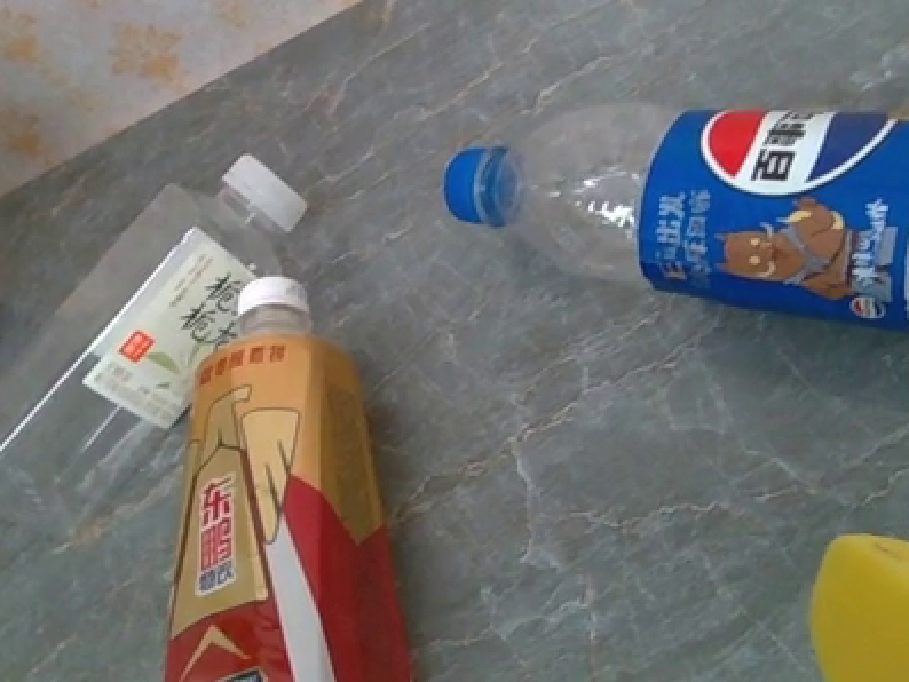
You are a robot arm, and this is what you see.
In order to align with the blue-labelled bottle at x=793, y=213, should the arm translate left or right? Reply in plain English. The answer is right.
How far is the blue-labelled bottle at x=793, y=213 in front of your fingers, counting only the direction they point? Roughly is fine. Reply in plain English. Something like 16 centimetres.
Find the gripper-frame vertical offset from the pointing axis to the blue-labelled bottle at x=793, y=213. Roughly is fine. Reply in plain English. Shift 3 centimetres down.
